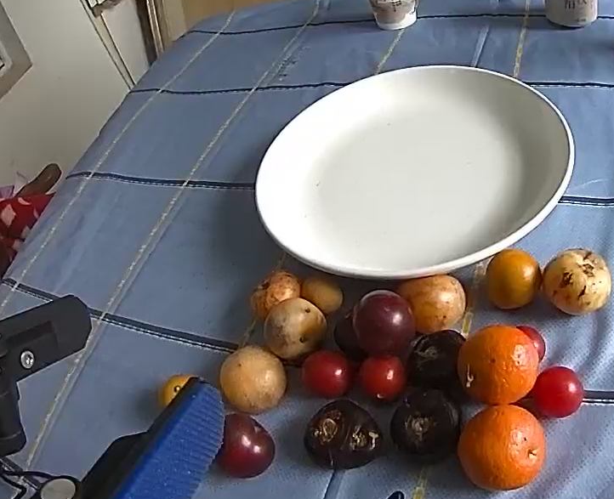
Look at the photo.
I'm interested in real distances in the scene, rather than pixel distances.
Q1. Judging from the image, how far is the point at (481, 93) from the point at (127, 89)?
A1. 152.1cm

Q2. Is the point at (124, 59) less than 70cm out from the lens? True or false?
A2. false

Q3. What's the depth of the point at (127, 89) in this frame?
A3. 168.4cm

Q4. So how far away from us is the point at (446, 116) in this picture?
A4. 46.1cm

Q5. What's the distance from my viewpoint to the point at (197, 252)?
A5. 46.4cm

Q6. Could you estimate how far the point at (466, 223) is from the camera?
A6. 37.4cm

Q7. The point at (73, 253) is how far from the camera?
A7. 52.5cm

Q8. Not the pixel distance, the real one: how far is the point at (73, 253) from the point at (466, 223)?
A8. 40.1cm

